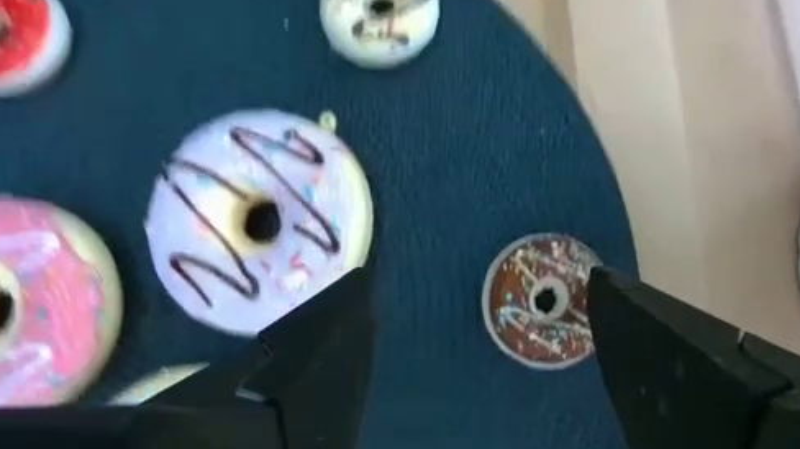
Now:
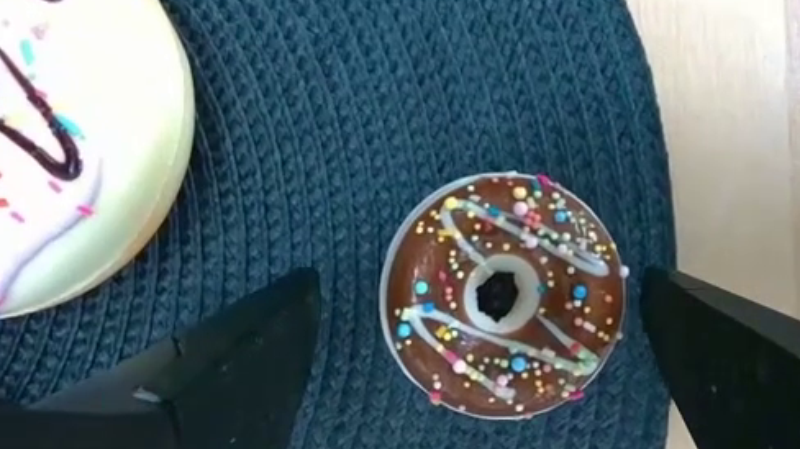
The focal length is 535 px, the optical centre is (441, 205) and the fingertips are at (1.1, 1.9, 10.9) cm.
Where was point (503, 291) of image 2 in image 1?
[548, 297]
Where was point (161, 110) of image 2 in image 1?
[366, 214]
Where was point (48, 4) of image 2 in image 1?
[317, 167]
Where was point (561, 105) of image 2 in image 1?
[568, 193]
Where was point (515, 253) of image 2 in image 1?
[555, 276]
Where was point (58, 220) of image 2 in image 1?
[328, 273]
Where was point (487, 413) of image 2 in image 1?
[548, 360]
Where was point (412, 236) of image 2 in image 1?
[501, 270]
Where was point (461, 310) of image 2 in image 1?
[529, 308]
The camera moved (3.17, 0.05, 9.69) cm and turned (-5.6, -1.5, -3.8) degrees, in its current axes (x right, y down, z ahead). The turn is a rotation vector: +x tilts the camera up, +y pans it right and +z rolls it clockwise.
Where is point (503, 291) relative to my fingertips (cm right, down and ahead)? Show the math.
Same point in image 1: (548, 297)
Lens distortion: small
Corrected for the turn = (548, 297) rotated by (5.6, 1.5, 3.8) degrees = (557, 252)
Disparity in x = 557 - 503 = 54 px
Pixels from centre = 557 - 441 = 116 px
Depth = (focal length * move right - pixels from centre * move ahead) / disparity = (535 * 3.17 - 116 * 9.69) / 54 = (1695.95 - 1124.04) / 54 = 571.91 / 54 = 10.6 cm
Right of the camera = (x - centre x) * depth / focal length = (503 - 441) * 10.6 / 535 = 1.2 cm
Down from the camera = (y - centre y) * depth / focal length = (291 - 205) * 10.6 / 535 = 1.7 cm
Offset = (right, down, depth) - fingertips = (1.2, 1.7, 10.6) - (1.1, 1.9, 10.9) = (0.1, -0.2, -0.3) cm
Would the fingertips close on that exact spot? yes
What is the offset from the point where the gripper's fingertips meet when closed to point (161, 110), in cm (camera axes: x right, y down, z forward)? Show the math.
Same point in image 1: (366, 214)
Lens distortion: small
Corrected for the turn = (366, 214) rotated by (5.6, 1.5, 3.8) degrees = (381, 157)
Disparity in x = 381 - 161 = 220 px
Pixels from centre = 381 - 441 = -60 px
Depth = (focal length * move right - pixels from centre * move ahead) / disparity = (535 * 3.17 - (-60) * 9.69) / 220 = (1695.95 - (-581.4)) / 220 = 2277.35 / 220 = 10.4 cm
Right of the camera = (x - centre x) * depth / focal length = (161 - 441) * 10.4 / 535 = -5.4 cm
Down from the camera = (y - centre y) * depth / focal length = (110 - 205) * 10.4 / 535 = -1.8 cm
Offset = (right, down, depth) - fingertips = (-5.4, -1.8, 10.4) - (1.1, 1.9, 10.9) = (-6.5, -3.7, -0.5) cm
Would the fingertips close on that exact spot? no
